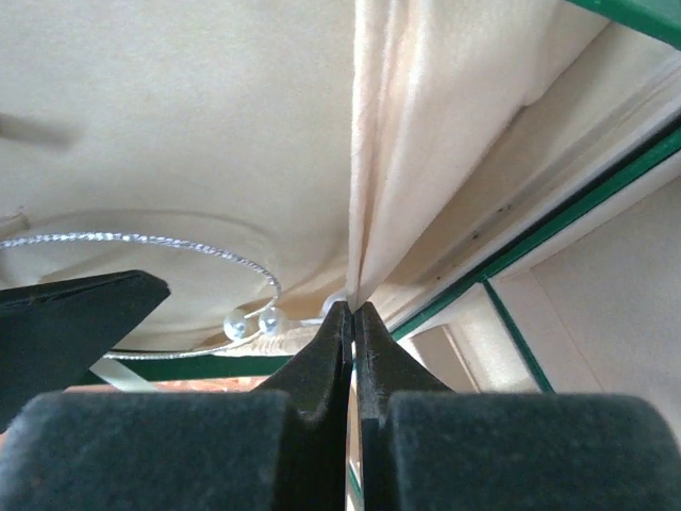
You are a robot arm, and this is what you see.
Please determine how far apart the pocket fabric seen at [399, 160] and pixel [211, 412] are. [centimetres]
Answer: A straight line from the pocket fabric seen at [399, 160] to pixel [211, 412] would be 8.4 centimetres long.
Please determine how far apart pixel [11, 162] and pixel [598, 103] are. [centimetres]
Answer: A straight line from pixel [11, 162] to pixel [598, 103] would be 13.1 centimetres long.
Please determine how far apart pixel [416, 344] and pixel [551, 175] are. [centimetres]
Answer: A straight line from pixel [416, 344] to pixel [551, 175] would be 10.5 centimetres long.
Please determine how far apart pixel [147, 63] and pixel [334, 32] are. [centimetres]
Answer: A straight line from pixel [147, 63] to pixel [334, 32] would be 3.8 centimetres long.
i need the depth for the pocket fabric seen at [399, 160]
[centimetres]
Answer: Looking through the camera, the pocket fabric seen at [399, 160] is about 10.7 centimetres away.
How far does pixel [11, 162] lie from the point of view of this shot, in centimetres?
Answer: From the lens, pixel [11, 162] is about 10.8 centimetres away.
